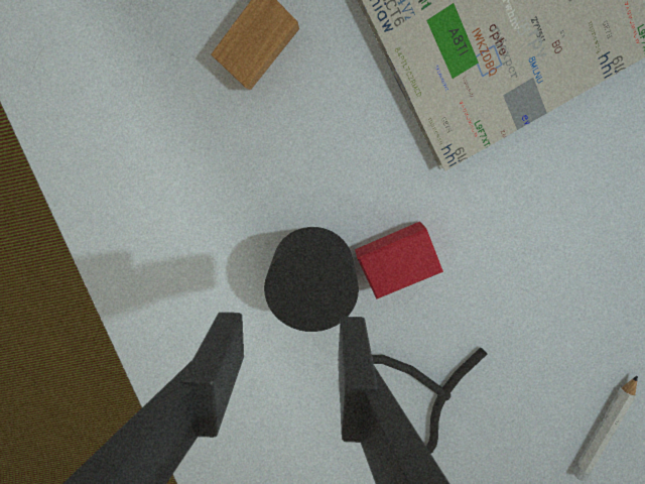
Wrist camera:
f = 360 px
In this image, which is closer: point (332, 159) or the pencil at (606, 430)? Use a full sentence.
Of point (332, 159) and the pencil at (606, 430), the one in front from the camera's view is point (332, 159).
In this image, which is closer: the block at (399, 260) or point (6, 356)? Use a full sentence.
Of the block at (399, 260) and point (6, 356), the one in front from the camera's view is the block at (399, 260).
In this image, which is closer: the cylinder at (311, 280) or point (575, 292)? Use a full sentence.
Of the cylinder at (311, 280) and point (575, 292), the one in front from the camera's view is the cylinder at (311, 280).
In this image, which is closer: point (28, 453) or point (105, 212)? Use a full sentence.
Of point (28, 453) and point (105, 212), the one in front from the camera's view is point (105, 212).
In this image, which is closer: point (266, 240) or point (252, 410)? Use a full sentence.
Of point (266, 240) and point (252, 410), the one in front from the camera's view is point (266, 240).
